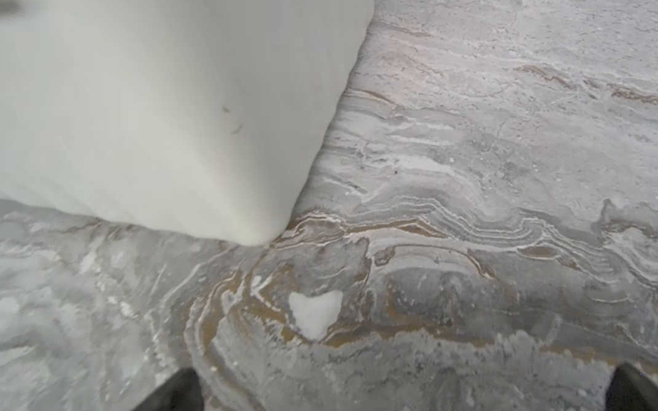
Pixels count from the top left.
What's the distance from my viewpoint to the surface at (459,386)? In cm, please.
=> 14.9 centimetres
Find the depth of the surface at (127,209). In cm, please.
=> 18.2 centimetres
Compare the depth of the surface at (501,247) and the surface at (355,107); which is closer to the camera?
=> the surface at (501,247)
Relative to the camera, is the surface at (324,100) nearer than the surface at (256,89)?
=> no
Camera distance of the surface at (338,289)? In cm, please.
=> 17.7 centimetres
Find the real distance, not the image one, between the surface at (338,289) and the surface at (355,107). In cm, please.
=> 10.0 centimetres
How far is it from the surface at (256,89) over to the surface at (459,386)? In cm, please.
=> 11.9 centimetres
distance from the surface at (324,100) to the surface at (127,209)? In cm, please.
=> 9.0 centimetres
